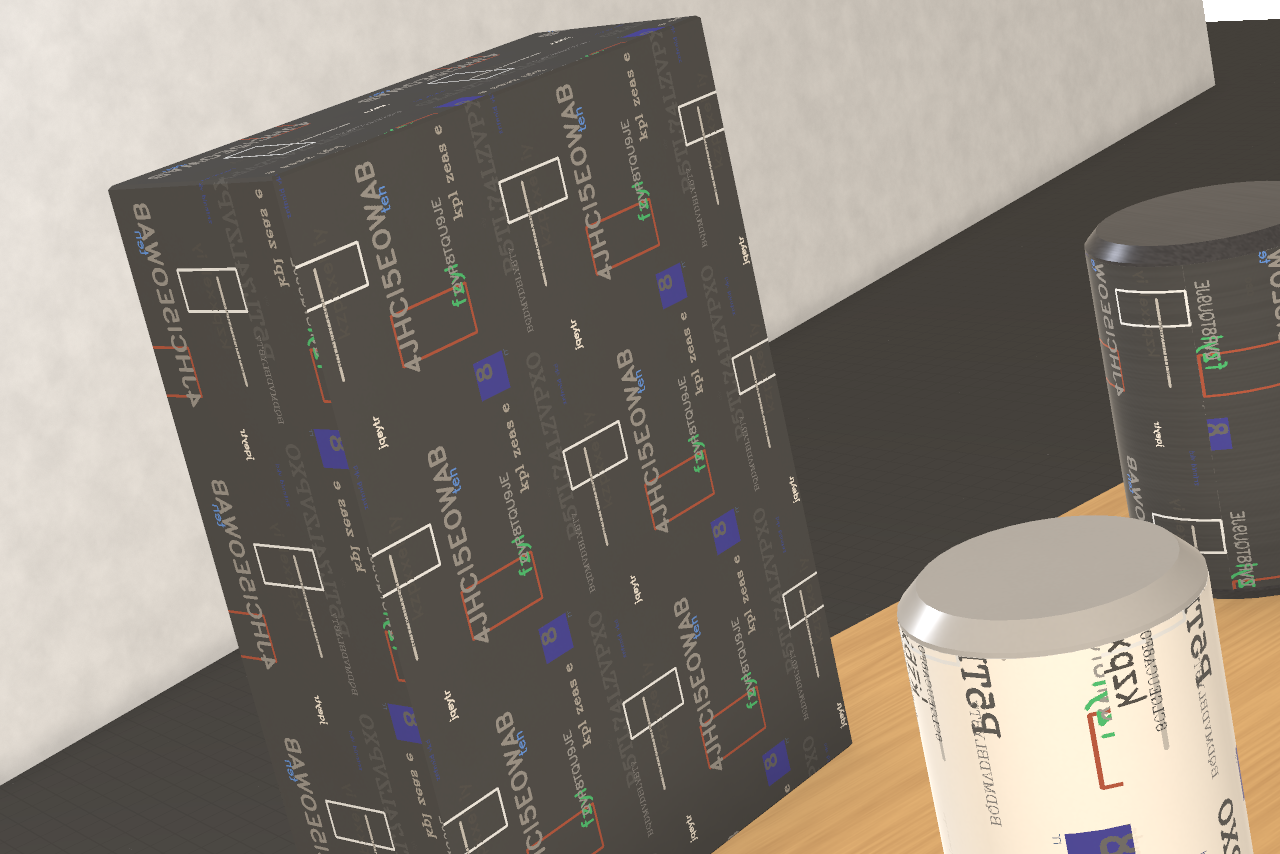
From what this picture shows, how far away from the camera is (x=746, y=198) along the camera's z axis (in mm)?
4240

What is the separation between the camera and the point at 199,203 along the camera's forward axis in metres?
0.531

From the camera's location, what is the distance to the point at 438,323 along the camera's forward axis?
54.9cm

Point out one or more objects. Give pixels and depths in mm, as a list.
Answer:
- box (497, 455): 565 mm

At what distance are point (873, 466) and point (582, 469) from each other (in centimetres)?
295.5

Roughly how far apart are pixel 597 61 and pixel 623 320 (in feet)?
0.210

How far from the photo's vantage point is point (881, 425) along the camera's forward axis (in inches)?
145.56

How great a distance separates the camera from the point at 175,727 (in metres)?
3.129

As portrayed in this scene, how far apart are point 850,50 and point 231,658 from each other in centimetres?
180.9

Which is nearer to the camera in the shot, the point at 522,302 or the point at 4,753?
the point at 522,302

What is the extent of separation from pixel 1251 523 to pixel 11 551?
2.576 m

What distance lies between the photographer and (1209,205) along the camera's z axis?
71.5 cm

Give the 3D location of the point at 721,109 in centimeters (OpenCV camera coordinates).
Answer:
(14.2, -55.3, 418.0)

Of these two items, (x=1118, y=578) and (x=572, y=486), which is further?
(x=572, y=486)

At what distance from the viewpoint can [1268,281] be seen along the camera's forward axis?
0.677m

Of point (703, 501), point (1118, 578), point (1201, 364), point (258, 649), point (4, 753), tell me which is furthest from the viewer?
point (4, 753)

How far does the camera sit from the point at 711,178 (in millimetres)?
619

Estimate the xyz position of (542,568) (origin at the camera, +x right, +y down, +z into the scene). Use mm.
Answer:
(-23, 34, 577)
